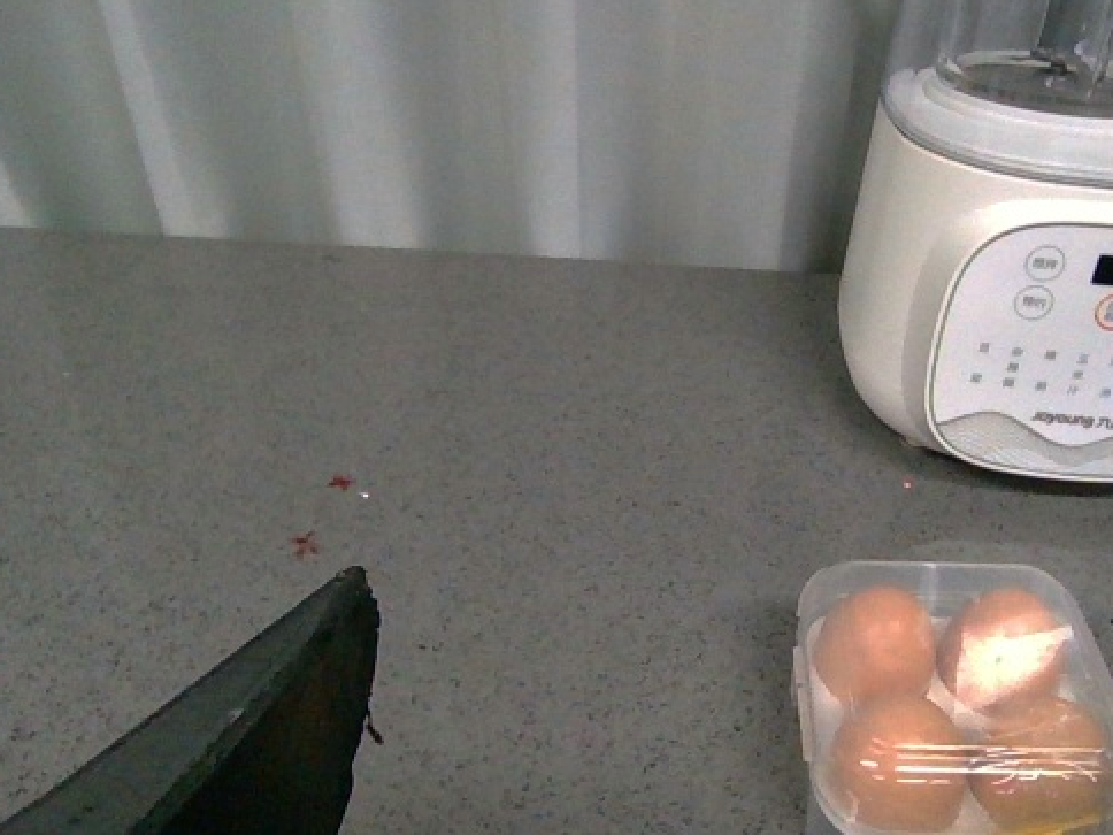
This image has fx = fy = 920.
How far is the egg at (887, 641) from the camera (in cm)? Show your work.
True size ≈ 4.4 cm
Endpoints: (812, 654), (934, 634)
Size in pixels = sqrt((934 - 812)^2 + (654 - 634)^2) = 124 px
Distance from the camera = focal length * true size / size in pixels = 920 * 4.4 / 124 = 32.6 cm
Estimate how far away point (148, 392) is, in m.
0.523
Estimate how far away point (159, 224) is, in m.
0.720
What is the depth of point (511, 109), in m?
0.651
